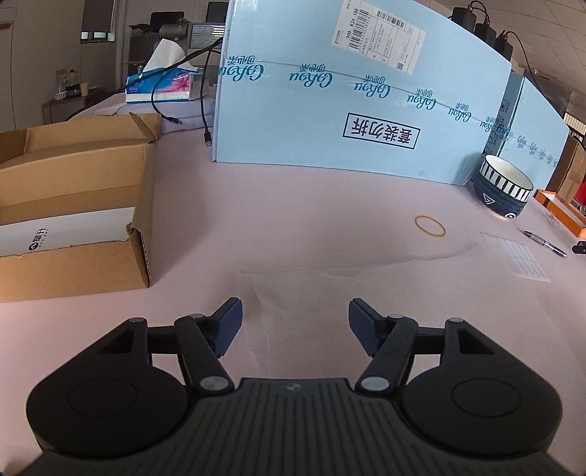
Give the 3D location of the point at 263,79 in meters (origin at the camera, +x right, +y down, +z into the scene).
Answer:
(-0.036, -0.191, 0.289)

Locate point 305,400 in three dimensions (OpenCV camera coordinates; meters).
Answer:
(0.003, 0.037, 0.055)

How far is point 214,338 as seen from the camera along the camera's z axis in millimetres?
100

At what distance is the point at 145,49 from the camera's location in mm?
2467

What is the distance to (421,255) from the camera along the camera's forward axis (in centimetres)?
26.2

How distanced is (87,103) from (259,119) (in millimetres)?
1945

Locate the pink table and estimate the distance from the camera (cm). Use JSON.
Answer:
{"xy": [330, 205], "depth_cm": 30.5}

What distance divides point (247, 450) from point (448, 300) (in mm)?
230

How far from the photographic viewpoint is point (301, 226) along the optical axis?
26.5cm

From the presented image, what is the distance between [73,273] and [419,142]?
0.466 m

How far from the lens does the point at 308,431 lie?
0.148ft

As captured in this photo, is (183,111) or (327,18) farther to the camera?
(183,111)

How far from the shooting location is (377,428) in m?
0.045

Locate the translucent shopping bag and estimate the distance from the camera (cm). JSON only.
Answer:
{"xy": [403, 293], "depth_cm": 21.5}

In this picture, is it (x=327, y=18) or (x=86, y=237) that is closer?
(x=86, y=237)

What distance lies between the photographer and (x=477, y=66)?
1.005 ft

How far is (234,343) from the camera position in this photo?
0.515 feet

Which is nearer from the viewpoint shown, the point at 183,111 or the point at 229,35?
the point at 229,35

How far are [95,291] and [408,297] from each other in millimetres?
243
